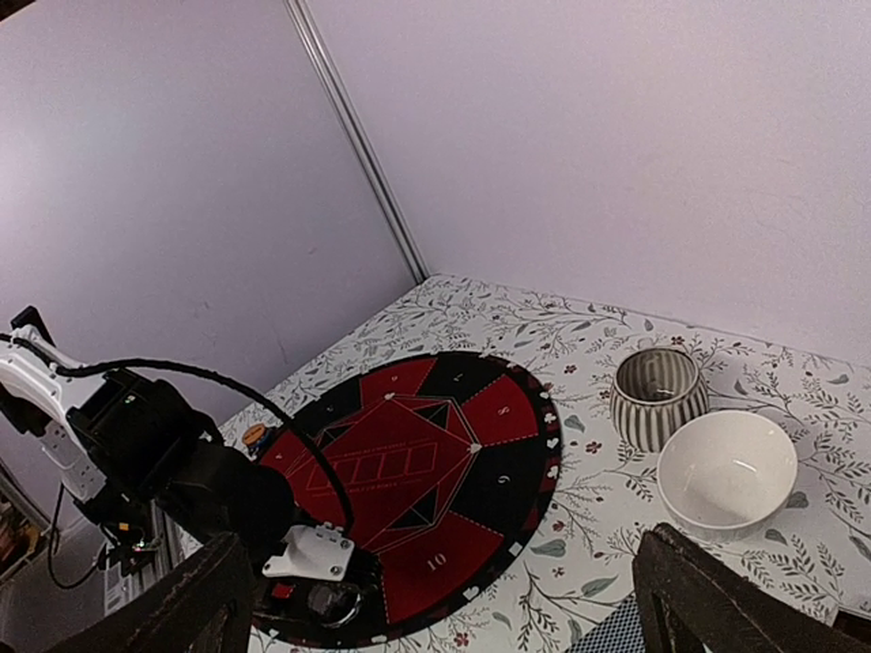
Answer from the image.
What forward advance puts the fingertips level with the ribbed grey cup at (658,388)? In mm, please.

317

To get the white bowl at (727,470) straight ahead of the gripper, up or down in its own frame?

down

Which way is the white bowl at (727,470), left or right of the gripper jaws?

right

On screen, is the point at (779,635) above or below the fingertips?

below

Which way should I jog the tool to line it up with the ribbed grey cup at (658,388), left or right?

right

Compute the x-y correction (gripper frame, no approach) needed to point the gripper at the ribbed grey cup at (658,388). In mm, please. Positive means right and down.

[233, 167]

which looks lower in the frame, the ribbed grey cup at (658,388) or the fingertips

the fingertips

